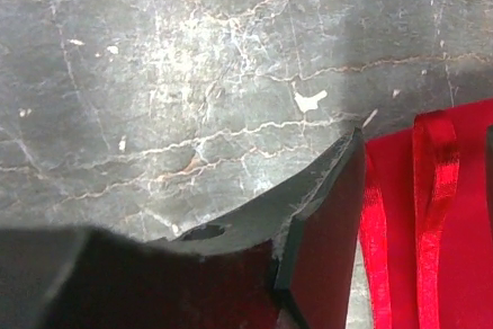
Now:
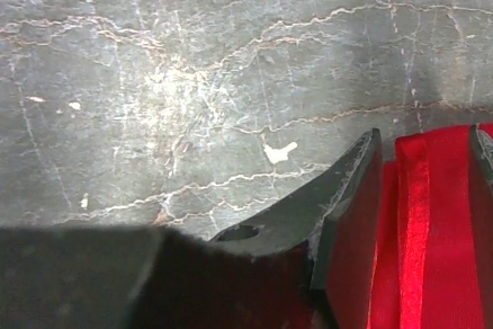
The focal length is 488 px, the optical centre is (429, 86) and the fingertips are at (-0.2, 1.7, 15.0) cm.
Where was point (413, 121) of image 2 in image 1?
[442, 73]
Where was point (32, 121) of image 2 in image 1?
[72, 63]
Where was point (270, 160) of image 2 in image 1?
[300, 108]
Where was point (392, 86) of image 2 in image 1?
[421, 37]
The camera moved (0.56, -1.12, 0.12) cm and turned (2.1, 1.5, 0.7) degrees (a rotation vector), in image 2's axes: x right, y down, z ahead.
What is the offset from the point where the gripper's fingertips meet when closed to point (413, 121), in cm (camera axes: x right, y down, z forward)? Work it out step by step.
Match in image 1: (442, 73)
Lens distortion: small
With the camera's turn undone = (442, 73) rotated by (-2.1, -1.5, -0.7) degrees = (429, 91)
Shift in y = 91 − 121 = -30 px
Pixels from centre = 91 − 86 = 5 px
Depth = (focal length × move down − pixels from centre × move ahead) / shift = (488 × (-1.12) − 5 × 0.12) / (-30) = (-546.56 − 0.6) / (-30) = -547.16 / (-30) = 18.2 cm
Right of the camera = (x − centre x) × depth / focal length = (413 − 429) × 18.2 / 488 = -0.6 cm
Down from the camera = (y − centre y) × depth / focal length = (121 − 86) × 18.2 / 488 = 1.3 cm
From the fingertips = (right, down, depth) − fingertips = (-0.6, 1.3, 18.2) − (-0.2, 1.7, 15.0) = (-0.4, -0.4, 3.2) cm
Would the fingertips close on that exact spot? no
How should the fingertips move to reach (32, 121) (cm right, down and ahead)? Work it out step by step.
Match in image 1: (72, 63)
Lens distortion: small
With the camera's turn undone = (72, 63) rotated by (-2.1, -1.5, -0.7) degrees = (52, 85)
Shift in y = 85 − 121 = -36 px
Pixels from centre = 85 − 86 = -1 px
Depth = (focal length × move down − pixels from centre × move ahead) / shift = (488 × (-1.12) − (-1) × 0.12) / (-36) = (-546.56 − (-0.12)) / (-36) = -546.44 / (-36) = 15.2 cm
Right of the camera = (x − centre x) × depth / focal length = (32 − 429) × 15.2 / 488 = -12.4 cm
Down from the camera = (y − centre y) × depth / focal length = (121 − 86) × 15.2 / 488 = 1.1 cm
From the fingertips = (right, down, depth) − fingertips = (-12.4, 1.1, 15.2) − (-0.2, 1.7, 15.0) = (-12.2, -0.6, 0.2) cm
Would the fingertips close on that exact spot? no
